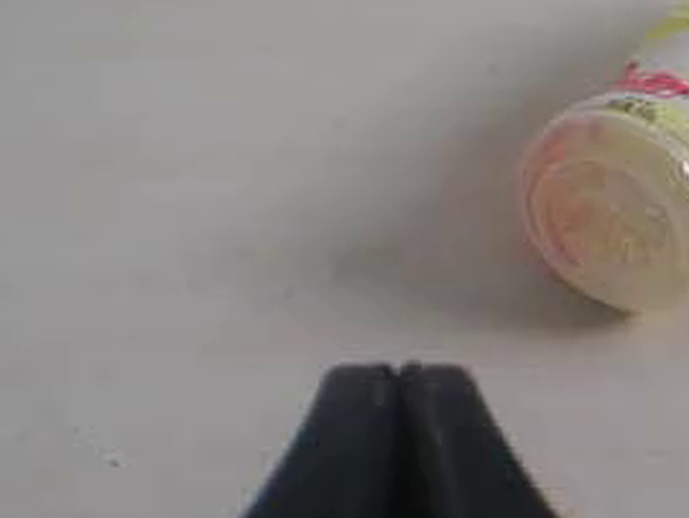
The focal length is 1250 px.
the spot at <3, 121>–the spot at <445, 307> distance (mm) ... 180
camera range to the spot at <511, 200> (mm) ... 414
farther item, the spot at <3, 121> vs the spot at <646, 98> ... spot at <3, 121>
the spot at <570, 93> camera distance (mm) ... 463
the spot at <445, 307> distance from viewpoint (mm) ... 376
